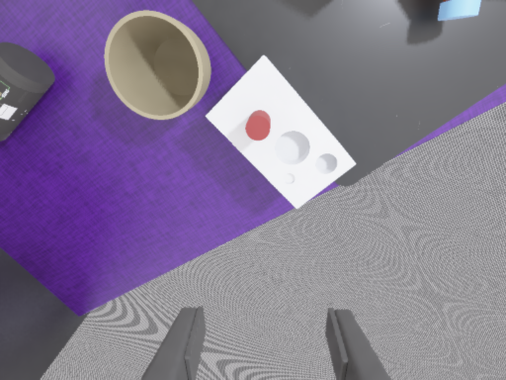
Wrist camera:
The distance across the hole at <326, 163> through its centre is 0.021 meters.
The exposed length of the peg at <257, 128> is 0.031 meters.
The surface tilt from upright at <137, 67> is 11°.
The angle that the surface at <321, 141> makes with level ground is 0°.
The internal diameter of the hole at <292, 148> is 0.034 meters.
